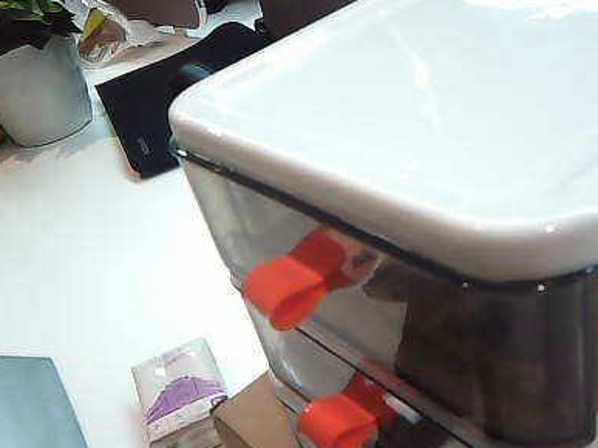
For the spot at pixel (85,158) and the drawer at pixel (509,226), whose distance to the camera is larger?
spot at pixel (85,158)
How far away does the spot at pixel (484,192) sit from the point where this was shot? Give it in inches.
5
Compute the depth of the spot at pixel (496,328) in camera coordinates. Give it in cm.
12
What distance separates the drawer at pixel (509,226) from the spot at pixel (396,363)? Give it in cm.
6
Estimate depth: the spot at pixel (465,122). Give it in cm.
14
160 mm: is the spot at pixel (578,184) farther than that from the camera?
No.
